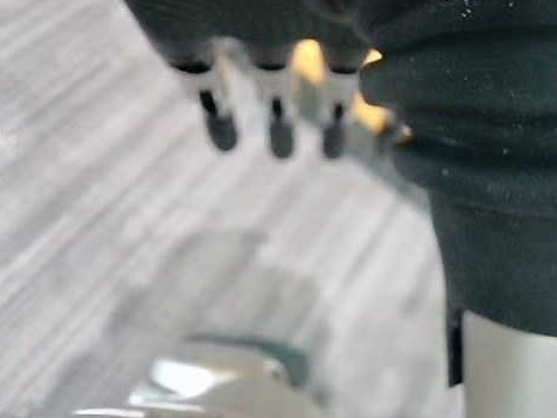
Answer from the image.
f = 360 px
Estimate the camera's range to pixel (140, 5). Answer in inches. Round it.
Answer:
4
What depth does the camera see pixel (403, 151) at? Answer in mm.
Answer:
75
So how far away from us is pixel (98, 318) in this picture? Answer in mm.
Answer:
518
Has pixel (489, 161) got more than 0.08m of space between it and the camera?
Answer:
No.
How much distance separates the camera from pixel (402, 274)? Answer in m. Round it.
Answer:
0.65
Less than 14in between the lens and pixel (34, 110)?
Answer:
No.
